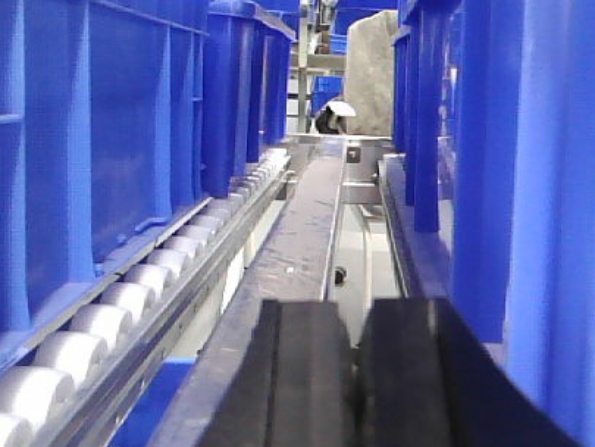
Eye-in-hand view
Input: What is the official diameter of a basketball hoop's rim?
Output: The rim of an official basketball hoop has an inside diameter of approximately 45.7 centimetres (18 inches).
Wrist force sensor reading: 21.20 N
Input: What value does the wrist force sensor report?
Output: The wrist force sensor reports 21.20 N.
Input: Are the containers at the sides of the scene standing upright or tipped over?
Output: The containers are standing upright.
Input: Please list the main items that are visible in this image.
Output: Blue plastic crates, white rollers, metal rails, black gripper fingers
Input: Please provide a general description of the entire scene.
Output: The view looks along a narrow passage between rows of blue plastic crates. A track of white rollers runs along the left side, with metal rails extending towards the background. Dark gripper fingers appear in the foreground, and a large, pale grey-beige object is visible at the far end.
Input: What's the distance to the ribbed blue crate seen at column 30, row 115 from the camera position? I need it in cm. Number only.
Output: 29.1
